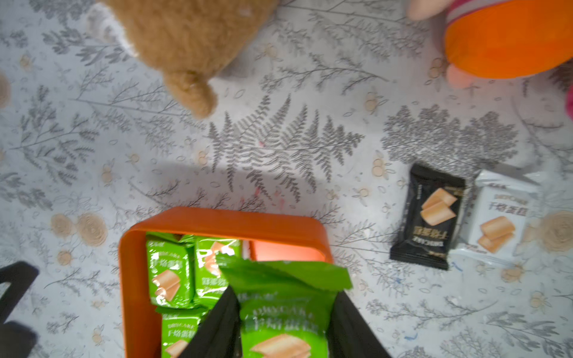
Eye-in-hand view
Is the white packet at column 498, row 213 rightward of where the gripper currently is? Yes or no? yes
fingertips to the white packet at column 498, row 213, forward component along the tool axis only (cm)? Estimated 8.7 cm.
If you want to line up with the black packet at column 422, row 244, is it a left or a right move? I'm going with right.
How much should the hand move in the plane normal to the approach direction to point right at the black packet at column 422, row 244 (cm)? Move the gripper 12.9 cm to the right and 4.7 cm down.
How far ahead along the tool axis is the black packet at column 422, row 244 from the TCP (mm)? Close to 81 mm.
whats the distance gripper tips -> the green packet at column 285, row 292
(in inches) Around 0.9 in to the green packet at column 285, row 292.
